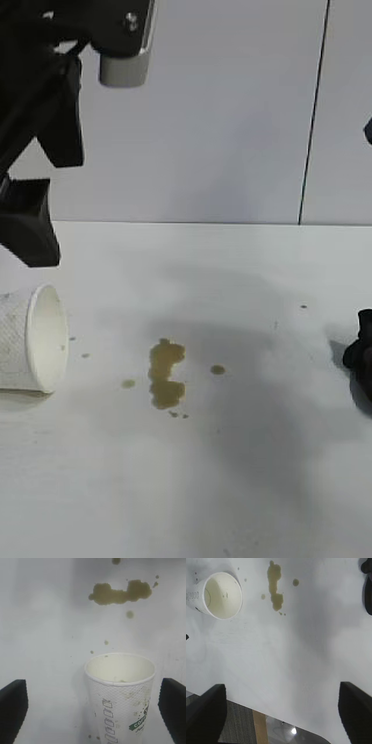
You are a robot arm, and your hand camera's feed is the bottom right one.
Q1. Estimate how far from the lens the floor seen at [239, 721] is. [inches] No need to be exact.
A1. 76 in

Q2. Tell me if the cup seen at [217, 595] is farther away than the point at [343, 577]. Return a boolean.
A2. true

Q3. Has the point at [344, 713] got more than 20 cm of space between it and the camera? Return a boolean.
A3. false

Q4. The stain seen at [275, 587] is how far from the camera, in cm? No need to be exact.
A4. 35 cm

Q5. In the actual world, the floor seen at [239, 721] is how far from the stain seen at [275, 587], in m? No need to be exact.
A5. 1.81 m

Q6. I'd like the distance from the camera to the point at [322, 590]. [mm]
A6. 306 mm

